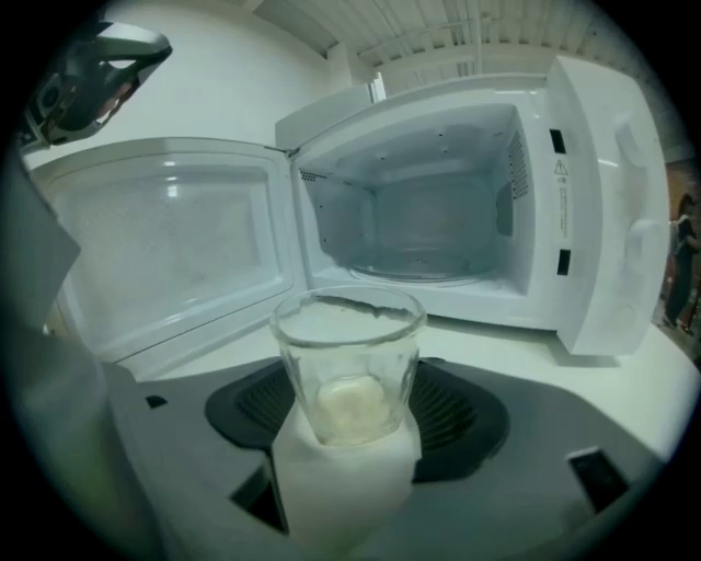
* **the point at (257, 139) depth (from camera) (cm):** 66.2
